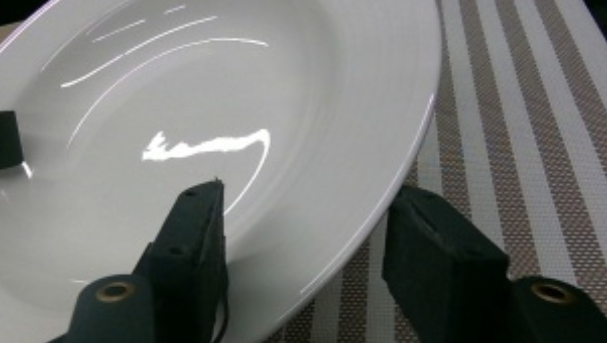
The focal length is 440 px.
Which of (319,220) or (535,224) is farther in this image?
(535,224)

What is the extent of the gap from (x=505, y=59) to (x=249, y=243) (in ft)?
0.77

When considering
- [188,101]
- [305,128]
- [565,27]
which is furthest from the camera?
[565,27]

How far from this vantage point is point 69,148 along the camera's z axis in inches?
7.61

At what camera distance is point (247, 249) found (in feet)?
0.33

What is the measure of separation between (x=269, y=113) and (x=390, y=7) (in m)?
0.06

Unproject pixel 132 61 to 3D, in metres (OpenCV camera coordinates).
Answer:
(-0.083, -0.053, 0.208)

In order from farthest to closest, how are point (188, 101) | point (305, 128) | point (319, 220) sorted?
1. point (188, 101)
2. point (305, 128)
3. point (319, 220)

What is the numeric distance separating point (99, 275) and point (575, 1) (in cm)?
32.5

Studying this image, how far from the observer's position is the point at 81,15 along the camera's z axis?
20.9cm

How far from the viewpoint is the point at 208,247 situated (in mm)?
76

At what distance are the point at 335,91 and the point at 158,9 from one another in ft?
0.39

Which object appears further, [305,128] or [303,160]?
[305,128]

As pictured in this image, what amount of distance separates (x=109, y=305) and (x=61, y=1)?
20.8 cm

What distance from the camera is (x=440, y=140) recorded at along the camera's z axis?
0.24 metres

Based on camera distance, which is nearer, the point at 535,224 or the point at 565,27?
the point at 535,224

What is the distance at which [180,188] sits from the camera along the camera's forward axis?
6.49 inches

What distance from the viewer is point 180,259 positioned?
0.225ft

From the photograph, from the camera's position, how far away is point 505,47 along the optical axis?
285 mm

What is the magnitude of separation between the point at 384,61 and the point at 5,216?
15.4 centimetres

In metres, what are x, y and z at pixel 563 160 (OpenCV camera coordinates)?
(0.122, -0.005, 0.217)

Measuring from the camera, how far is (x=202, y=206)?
86 mm

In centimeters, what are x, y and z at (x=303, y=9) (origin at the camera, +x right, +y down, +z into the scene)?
(0.0, -6.2, 17.1)
